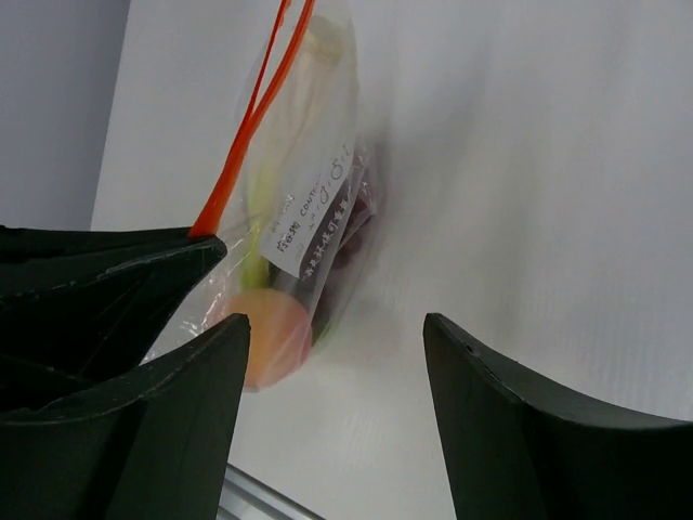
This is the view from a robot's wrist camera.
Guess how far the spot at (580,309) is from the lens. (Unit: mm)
283 mm
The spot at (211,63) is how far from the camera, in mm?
523 mm
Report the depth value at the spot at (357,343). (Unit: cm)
37.2 cm
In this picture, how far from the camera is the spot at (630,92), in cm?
27.9 cm
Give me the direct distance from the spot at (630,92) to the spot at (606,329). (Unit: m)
0.158 m
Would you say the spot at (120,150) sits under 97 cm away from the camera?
Yes
